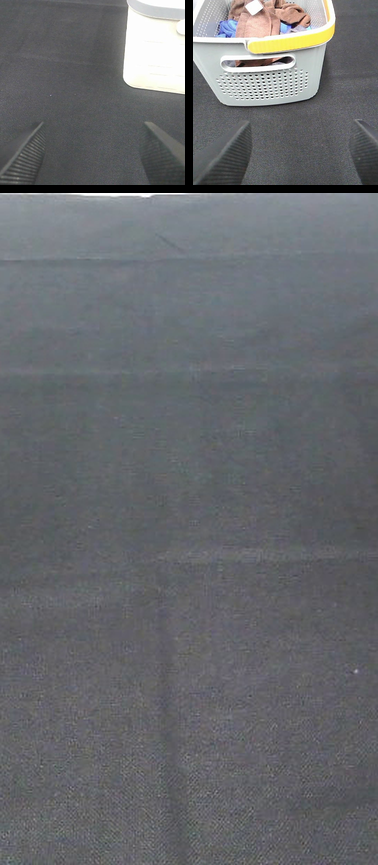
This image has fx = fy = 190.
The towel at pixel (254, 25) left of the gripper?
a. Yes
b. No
a

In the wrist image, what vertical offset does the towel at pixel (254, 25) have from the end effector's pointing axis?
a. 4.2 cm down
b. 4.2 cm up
b

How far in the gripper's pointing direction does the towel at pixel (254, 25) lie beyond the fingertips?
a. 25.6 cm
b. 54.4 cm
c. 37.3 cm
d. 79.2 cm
c

